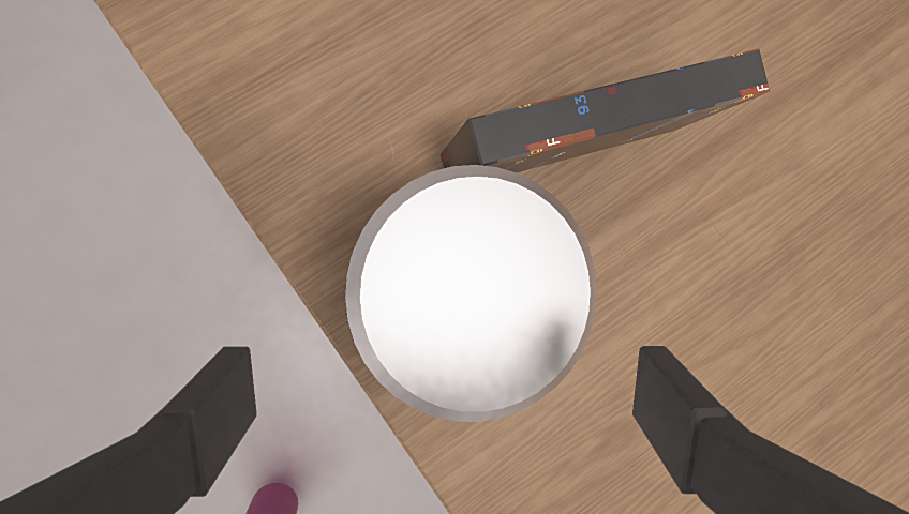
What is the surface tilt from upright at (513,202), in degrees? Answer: Around 90°.
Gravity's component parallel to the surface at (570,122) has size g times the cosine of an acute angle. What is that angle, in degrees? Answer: Around 90°.
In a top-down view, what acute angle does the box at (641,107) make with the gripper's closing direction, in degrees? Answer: Around 16°.
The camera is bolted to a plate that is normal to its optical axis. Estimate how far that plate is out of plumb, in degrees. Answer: Around 79°.
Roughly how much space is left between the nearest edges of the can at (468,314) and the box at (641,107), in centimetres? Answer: Around 0.8 centimetres.
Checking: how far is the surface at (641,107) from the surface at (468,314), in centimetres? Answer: Around 11.5 centimetres.
